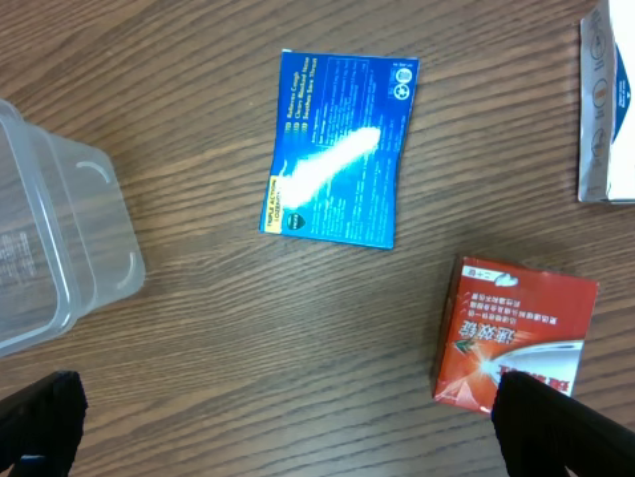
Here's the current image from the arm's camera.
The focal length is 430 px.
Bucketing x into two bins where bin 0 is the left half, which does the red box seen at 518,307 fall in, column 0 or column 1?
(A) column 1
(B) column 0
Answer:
A
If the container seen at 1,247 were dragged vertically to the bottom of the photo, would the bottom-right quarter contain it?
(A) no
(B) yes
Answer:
A
